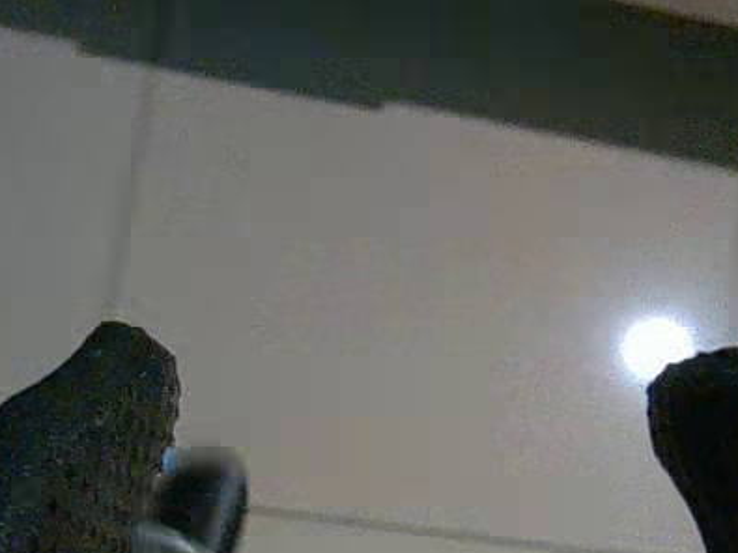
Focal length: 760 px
From the viewpoint of this shot, is the spot at pixel (279, 501) under 400 mm away?
Options: Yes | No
No

From the viewpoint of this shot, is the spot at pixel (118, 540) under 57 mm away?
Options: No | Yes
No

From the viewpoint of this shot, is the spot at pixel (124, 449) under 34 mm away?
Options: No | Yes
No

From the viewpoint of this shot, is the spot at pixel (701, 253) under 400 mm away?
Options: Yes | No
No

From the viewpoint of this shot, is the spot at pixel (398, 546) under 800 mm away?
Options: Yes | No
Yes

From the viewpoint of this shot, is the spot at pixel (103, 221) under 2000 mm away?
Options: Yes | No
Yes

Distance of the spot at pixel (269, 505) from the lens?
Options: 613 mm | 202 mm | 424 mm | 293 mm
613 mm

